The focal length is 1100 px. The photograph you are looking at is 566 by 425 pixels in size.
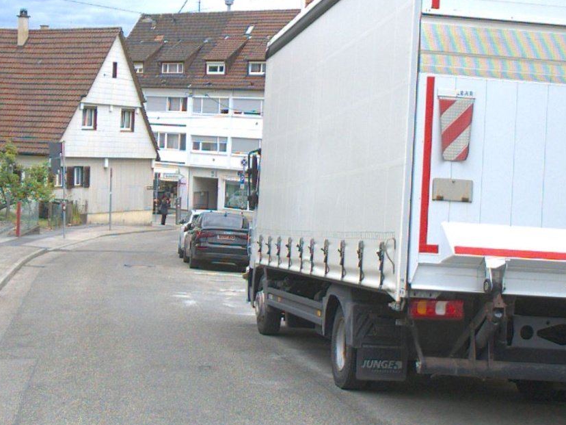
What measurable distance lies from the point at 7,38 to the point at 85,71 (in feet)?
23.2

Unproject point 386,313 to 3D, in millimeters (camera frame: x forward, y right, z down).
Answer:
(9472, 875, 820)

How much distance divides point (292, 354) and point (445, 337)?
14.1 feet

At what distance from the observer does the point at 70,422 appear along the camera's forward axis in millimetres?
7922

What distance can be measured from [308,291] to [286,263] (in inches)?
25.9

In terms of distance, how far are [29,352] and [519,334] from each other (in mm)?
5105

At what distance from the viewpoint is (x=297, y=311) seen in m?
12.0

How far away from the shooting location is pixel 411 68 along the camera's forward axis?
8.04 m

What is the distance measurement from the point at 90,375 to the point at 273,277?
401 cm

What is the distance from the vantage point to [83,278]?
2310cm

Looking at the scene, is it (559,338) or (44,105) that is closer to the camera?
(559,338)

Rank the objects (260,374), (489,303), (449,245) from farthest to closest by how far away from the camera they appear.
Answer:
(260,374) > (489,303) > (449,245)

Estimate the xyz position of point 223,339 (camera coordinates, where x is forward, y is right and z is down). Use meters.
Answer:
(13.15, -0.71, 1.44)

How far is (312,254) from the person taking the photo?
10.9 meters

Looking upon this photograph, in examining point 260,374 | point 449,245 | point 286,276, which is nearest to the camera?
point 449,245

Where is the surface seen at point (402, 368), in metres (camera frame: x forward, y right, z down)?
(9.52, 1.01, 1.26)

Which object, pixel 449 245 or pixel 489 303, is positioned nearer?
pixel 449 245

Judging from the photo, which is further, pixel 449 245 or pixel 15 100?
pixel 15 100

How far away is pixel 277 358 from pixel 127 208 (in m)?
50.1

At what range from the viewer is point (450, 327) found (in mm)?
7963

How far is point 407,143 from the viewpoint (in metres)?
8.02

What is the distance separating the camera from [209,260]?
28.5 m

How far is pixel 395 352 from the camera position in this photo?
9.51 meters
